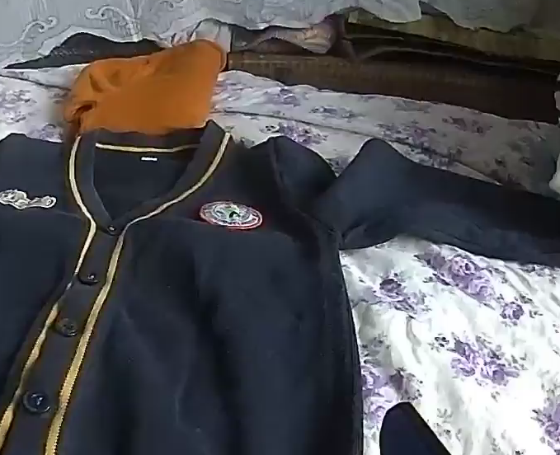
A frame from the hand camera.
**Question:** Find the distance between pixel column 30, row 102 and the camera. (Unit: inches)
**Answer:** Estimated at 24.7 in.

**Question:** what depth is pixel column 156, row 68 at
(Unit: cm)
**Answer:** Its depth is about 65.1 cm.

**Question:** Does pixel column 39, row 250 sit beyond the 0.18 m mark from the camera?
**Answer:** Yep.

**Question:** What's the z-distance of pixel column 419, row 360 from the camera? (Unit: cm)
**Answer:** Around 33.0 cm.

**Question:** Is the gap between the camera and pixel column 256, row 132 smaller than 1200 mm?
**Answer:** Yep.

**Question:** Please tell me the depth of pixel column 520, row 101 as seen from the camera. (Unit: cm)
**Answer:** Somewhere near 81.8 cm.

